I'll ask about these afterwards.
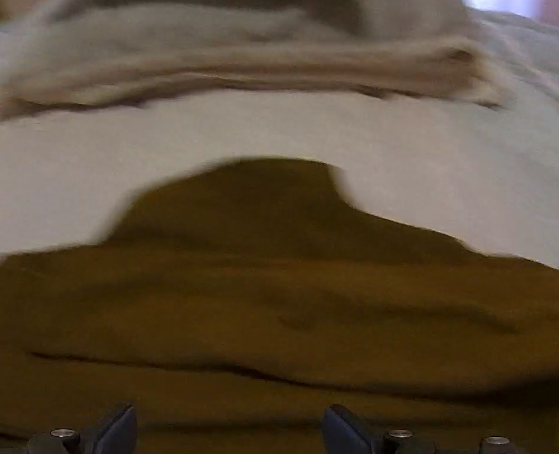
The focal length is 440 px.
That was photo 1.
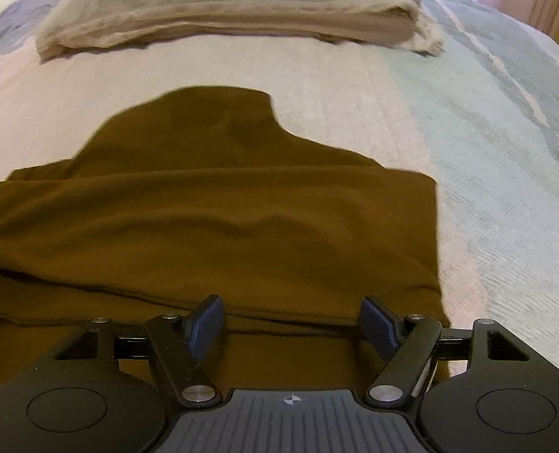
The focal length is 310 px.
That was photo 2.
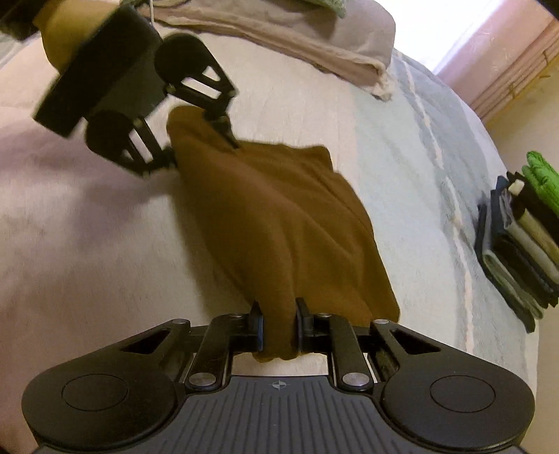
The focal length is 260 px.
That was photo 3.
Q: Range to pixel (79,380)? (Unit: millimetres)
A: 45 mm
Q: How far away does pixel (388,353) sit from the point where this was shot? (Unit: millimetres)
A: 66 mm
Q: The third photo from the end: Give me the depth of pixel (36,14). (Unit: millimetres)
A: 447 mm
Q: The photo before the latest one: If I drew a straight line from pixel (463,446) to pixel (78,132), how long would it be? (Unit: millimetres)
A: 366 mm
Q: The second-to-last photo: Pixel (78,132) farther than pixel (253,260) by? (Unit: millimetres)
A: 109 mm
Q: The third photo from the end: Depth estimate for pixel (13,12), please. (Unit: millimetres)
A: 817 mm
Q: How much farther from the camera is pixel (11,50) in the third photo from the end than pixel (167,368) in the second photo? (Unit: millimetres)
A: 369 mm
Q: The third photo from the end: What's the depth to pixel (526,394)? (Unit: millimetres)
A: 206 mm
